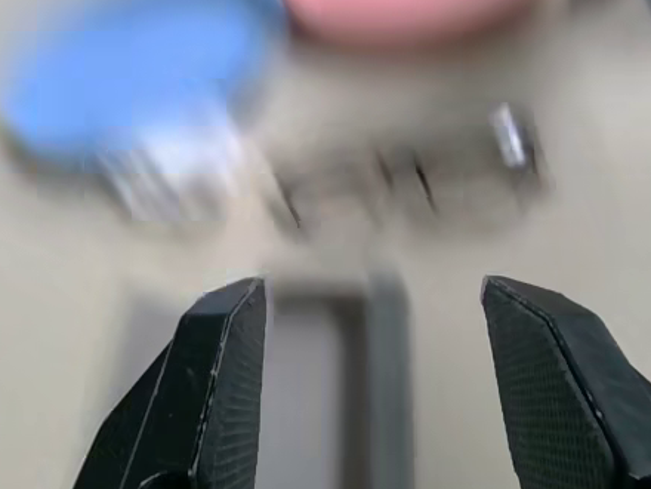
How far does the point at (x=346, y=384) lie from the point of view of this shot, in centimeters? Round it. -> Maybe 23 cm.
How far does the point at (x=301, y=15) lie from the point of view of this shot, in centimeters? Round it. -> Maybe 38 cm.
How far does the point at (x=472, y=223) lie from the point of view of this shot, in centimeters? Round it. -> Maybe 27 cm.
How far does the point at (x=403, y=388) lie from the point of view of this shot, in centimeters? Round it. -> Maybe 22 cm.
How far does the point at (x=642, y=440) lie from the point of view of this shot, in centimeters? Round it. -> Maybe 6 cm.
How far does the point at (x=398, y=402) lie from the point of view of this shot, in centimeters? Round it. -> Maybe 22 cm.
